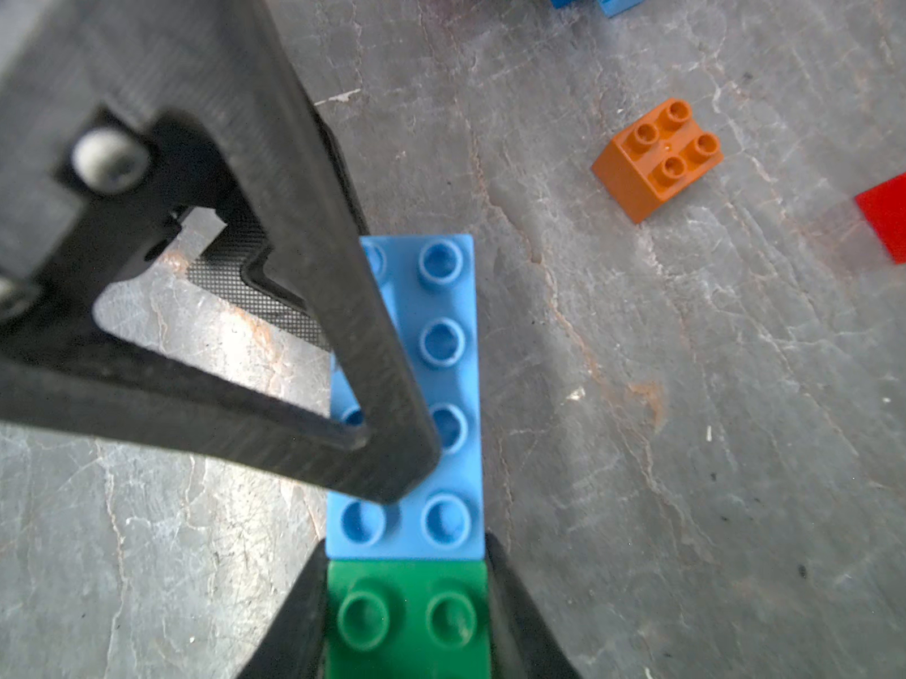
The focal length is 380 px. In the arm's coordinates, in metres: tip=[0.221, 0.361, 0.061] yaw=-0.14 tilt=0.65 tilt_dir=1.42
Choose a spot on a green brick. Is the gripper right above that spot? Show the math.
Green brick: pixel (406, 609)
Going straight down, the gripper lands at: (407, 555)
Offset right in the image ≈ -0.001 m
Offset up in the image ≈ -0.002 m
Image right, in the arm's axes = (cos(yaw), sin(yaw)) = (cos(-0.14), sin(-0.14)) = (0.990, -0.140)
Image up, in the arm's axes = (-sin(yaw), cos(yaw)) = (0.140, 0.990)
Move = offset right * image right + offset up * image up = -0.001 * (0.990, -0.140) + (-0.002) * (0.140, 0.990) = (-0.001, -0.002) m
Target = tip + move = (0.221, 0.361) + (-0.001, -0.002) = (0.220, 0.359) m
Distance to move = sqrt((-0.001)^2 + (-0.002)^2) = 0.002 m
Lined up (within 0.02 m)? 0.002 < 0.02, so yes
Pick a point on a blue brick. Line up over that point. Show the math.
Blue brick: pixel (432, 527)
Going straight down, the gripper lands at: (407, 555)
Offset right in the image ≈ 0.004 m
Offset up in the image ≈ 0.012 m
Image right, in the arm's axes = (cos(yaw), sin(yaw)) = (cos(-0.14), sin(-0.14)) = (0.990, -0.140)
Image up, in the arm's axes = (-sin(yaw), cos(yaw)) = (0.140, 0.990)
Move = offset right * image right + offset up * image up = 0.004 * (0.990, -0.140) + 0.012 * (0.140, 0.990) = (0.006, 0.011) m
Target = tip + move = (0.221, 0.361) + (0.006, 0.011) = (0.227, 0.372) m
Distance to move = sqrt(0.006^2 + 0.011^2) = 0.013 m
Already lined up (within 0.02 m)? 0.013 < 0.02, so yes
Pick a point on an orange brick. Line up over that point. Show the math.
Orange brick: pixel (662, 151)
Going straight down, the gripper lands at: (407, 555)
Offset right in the image ≈ 0.101 m
Offset up in the image ≈ 0.128 m
Image right, in the arm's axes = (cos(yaw), sin(yaw)) = (cos(-0.14), sin(-0.14)) = (0.990, -0.140)
Image up, in the arm's axes = (-sin(yaw), cos(yaw)) = (0.140, 0.990)
Move = offset right * image right + offset up * image up = 0.101 * (0.990, -0.140) + 0.128 * (0.140, 0.990) = (0.118, 0.113) m
Target = tip + move = (0.221, 0.361) + (0.118, 0.113) = (0.339, 0.474) m
Distance to move = sqrt(0.118^2 + 0.113^2) = 0.163 m
Already lined up (within 0.02 m)? 0.163 >= 0.02, so no
